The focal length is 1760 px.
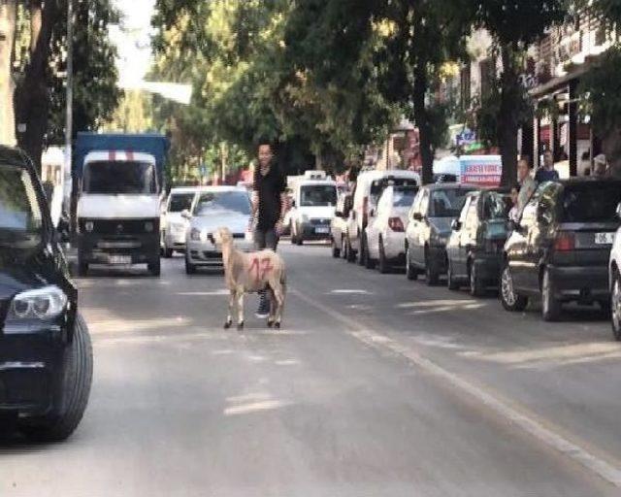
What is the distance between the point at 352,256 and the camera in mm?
38312

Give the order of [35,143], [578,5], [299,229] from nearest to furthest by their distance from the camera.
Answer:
[578,5] < [35,143] < [299,229]

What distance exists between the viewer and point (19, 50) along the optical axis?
43.8 meters

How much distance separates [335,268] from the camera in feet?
115

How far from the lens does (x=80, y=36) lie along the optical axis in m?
49.0

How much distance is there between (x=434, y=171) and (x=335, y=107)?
13.2ft

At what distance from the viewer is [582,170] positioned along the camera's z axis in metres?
40.2

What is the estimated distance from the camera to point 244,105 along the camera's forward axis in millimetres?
69562

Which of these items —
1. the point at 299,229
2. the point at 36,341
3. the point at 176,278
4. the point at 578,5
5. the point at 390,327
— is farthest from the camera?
the point at 299,229

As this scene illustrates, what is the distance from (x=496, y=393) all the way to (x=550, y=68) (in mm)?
31432

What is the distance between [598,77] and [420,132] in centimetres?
1947

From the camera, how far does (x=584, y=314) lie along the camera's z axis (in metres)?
20.9

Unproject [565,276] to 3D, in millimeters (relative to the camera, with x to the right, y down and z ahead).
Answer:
(2752, 299, 18984)

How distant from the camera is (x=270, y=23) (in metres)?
53.7

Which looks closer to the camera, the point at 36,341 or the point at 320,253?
the point at 36,341

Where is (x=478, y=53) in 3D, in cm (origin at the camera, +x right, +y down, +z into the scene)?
(430, -496, 4484)

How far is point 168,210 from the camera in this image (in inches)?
1700

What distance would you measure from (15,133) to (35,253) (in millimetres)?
25175

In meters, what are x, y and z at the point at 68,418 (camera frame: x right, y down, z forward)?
(-1.39, 0.97, 10.05)

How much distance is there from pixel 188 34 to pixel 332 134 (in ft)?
58.4

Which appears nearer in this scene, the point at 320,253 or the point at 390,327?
the point at 390,327

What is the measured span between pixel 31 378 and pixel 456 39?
83.4 feet

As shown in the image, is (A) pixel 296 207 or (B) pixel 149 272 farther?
(A) pixel 296 207
